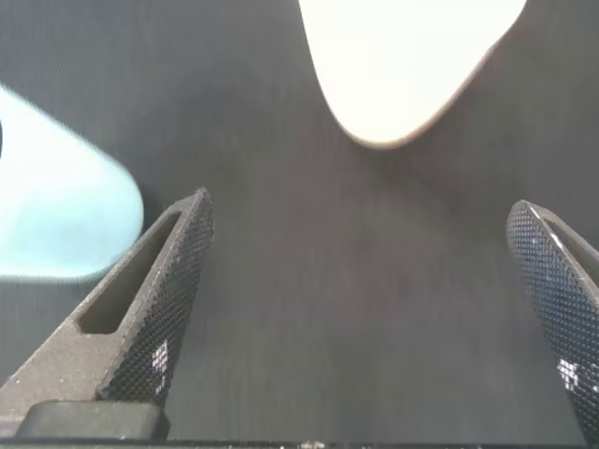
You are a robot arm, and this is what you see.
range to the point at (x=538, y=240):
0.106 m.
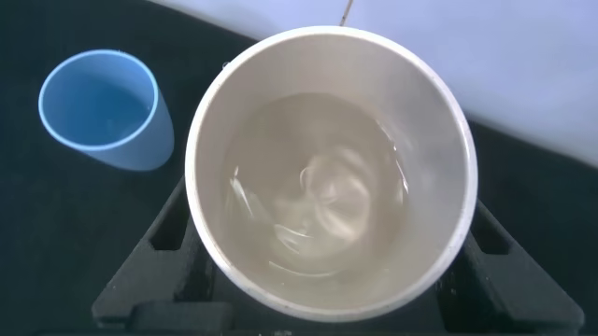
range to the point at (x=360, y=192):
0.115 m.
